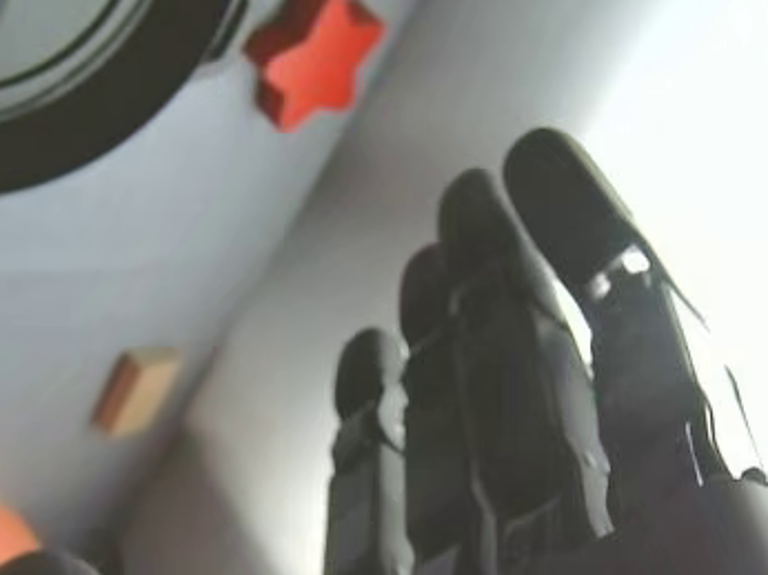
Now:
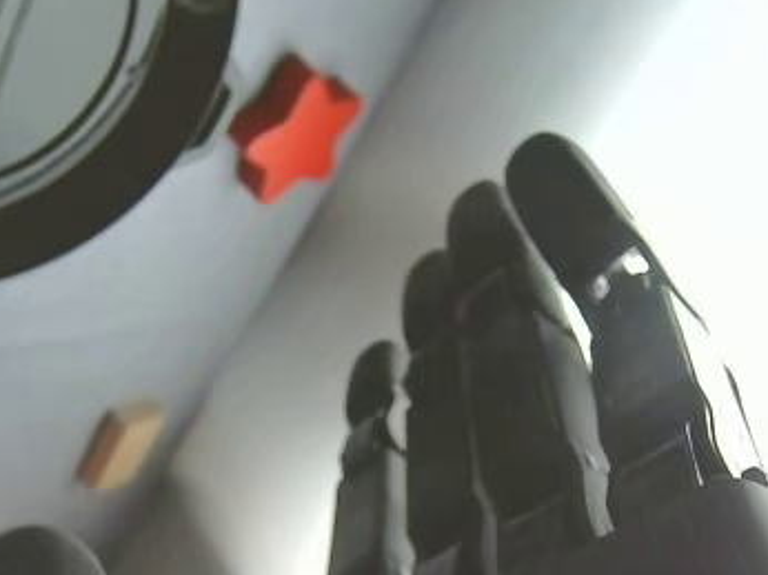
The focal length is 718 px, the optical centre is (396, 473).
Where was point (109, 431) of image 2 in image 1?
[125, 375]
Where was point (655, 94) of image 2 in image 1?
[691, 18]
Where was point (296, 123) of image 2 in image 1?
[316, 44]
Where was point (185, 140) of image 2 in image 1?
[200, 54]
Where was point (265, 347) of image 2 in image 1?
[283, 293]
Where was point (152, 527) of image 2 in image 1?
[168, 479]
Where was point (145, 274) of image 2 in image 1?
[161, 204]
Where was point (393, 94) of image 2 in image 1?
[418, 23]
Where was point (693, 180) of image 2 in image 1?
[729, 111]
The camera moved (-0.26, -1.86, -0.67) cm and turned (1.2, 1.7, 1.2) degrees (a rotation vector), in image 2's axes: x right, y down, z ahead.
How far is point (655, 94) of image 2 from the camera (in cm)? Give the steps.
Same point in image 1: (691, 18)
Lens distortion: small
With the camera's turn undone = (691, 18) rotated by (-1.2, -1.7, -1.2) degrees = (654, 38)
Shift in y = 38 - 94 = -56 px
Pixels from centre = 38 - 473 = -435 px
Depth = (focal length * move down - pixels from centre * move ahead) / shift = (718 * (-1.86) - (-435) * (-0.67)) / (-56) = (-1335.48 - 291.45) / (-56) = -1626.93 / (-56) = 29.1 cm
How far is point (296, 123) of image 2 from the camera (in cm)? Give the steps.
Same point in image 1: (316, 44)
Lens distortion: small
With the camera's turn undone = (316, 44) rotated by (-1.2, -1.7, -1.2) degrees = (287, 64)
Shift in y = 64 - 123 = -59 px
Pixels from centre = 64 - 473 = -409 px
Depth = (focal length * move down - pixels from centre * move ahead) / shift = (718 * (-1.86) - (-409) * (-0.67)) / (-59) = (-1335.48 - 274.03) / (-59) = -1609.51 / (-59) = 27.3 cm
